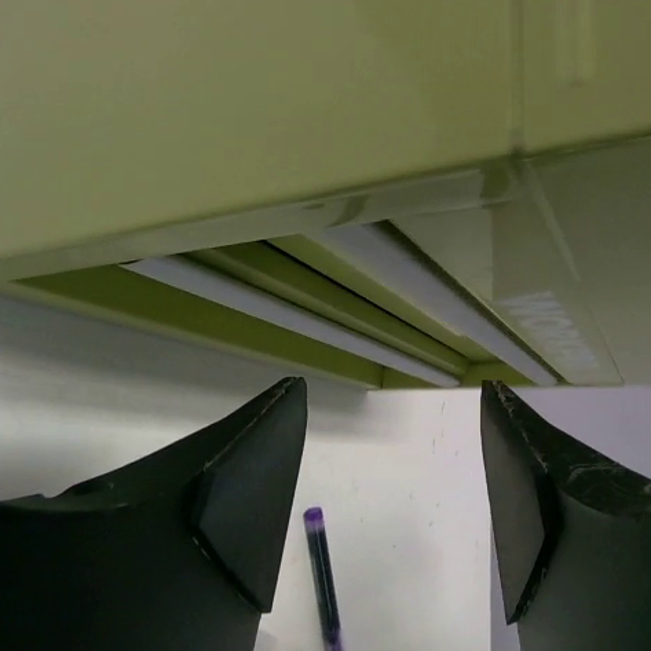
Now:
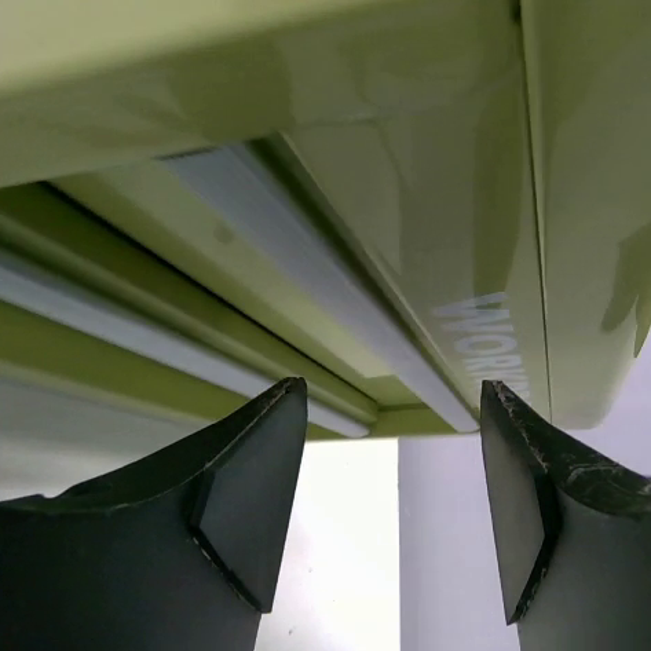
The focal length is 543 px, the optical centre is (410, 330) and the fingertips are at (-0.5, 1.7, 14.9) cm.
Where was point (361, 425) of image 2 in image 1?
[453, 378]
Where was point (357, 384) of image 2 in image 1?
[450, 344]
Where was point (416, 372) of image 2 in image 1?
[494, 340]
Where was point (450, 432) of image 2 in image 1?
[529, 384]
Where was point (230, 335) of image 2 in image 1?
[360, 318]
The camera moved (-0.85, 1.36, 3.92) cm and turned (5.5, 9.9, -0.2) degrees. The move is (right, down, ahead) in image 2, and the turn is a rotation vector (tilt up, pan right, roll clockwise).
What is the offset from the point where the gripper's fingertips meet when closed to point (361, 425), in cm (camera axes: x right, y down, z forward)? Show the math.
In image 1: (453, 378)
Lens distortion: too large to triangulate
Depth ≈ 29.2 cm
Right of the camera = (x − centre x) × depth ÷ focal length = (361 − 410) × 29.2 ÷ 543 = -2.6 cm
Down from the camera = (y − centre y) × depth ÷ focal length = (425 − 330) × 29.2 ÷ 543 = 5.1 cm
Offset = (right, down, depth) − fingertips = (-2.6, 5.1, 29.2) − (-0.5, 1.7, 14.9) = (-2.1, 3.4, 14.3) cm
Between the fingers? no
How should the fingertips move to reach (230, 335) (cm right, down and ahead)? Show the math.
In image 1: (360, 318)
Lens distortion: small
Without the rotation = (360, 318) rotated by (-5.5, -9.9, 0.2) degrees = (262, 370)
Shift in y = 370 − 335 = 35 px
Pixels from centre = 370 − 330 = 40 px
Depth = (focal length × move down − pixels from centre × move ahead) ÷ shift = (543 × 1.36 − 40 × 3.92) ÷ 35 = (738.48 − 156.8) ÷ 35 = 581.68 ÷ 35 = 16.6 cm
Right of the camera = (x − centre x) × depth ÷ focal length = (230 − 410) × 16.6 ÷ 543 = -5.5 cm
Down from the camera = (y − centre y) × depth ÷ focal length = (335 − 330) × 16.6 ÷ 543 = 0.2 cm
Offset = (right, down, depth) − fingertips = (-5.5, 0.2, 16.6) − (-0.5, 1.7, 14.9) = (-5.0, -1.5, 1.7) cm
Between the fingers? no
